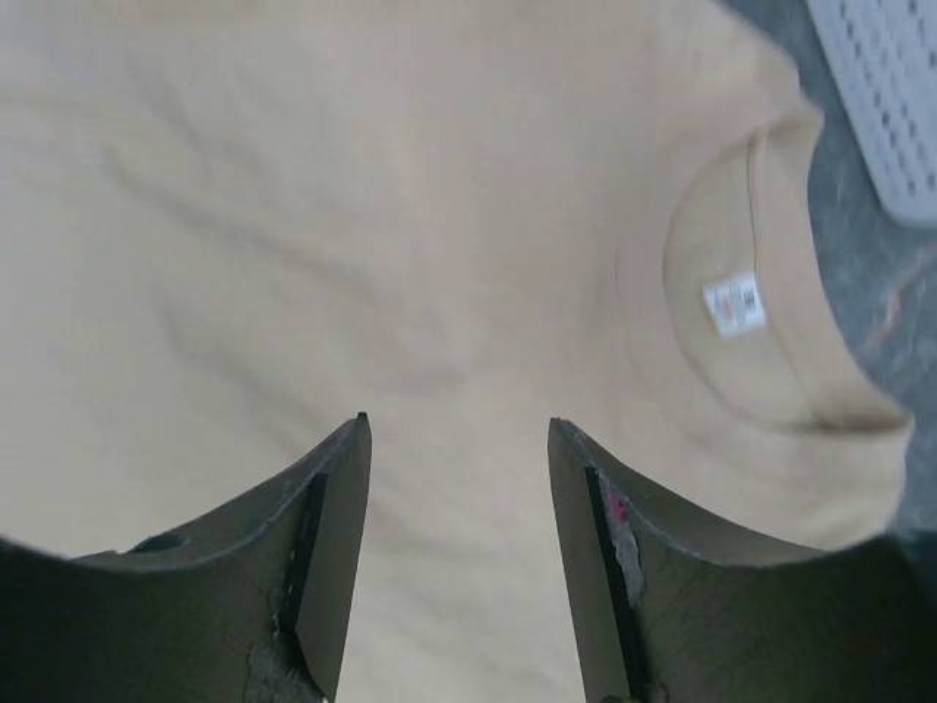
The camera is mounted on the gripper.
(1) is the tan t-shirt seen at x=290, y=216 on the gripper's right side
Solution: no
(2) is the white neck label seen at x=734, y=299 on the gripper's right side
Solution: yes
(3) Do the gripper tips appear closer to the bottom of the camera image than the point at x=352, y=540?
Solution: No.
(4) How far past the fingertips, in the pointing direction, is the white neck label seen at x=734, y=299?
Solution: Something like 12.2 centimetres.
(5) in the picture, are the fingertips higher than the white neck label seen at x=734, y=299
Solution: No.
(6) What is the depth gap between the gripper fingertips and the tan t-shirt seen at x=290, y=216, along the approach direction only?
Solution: About 14.6 centimetres.
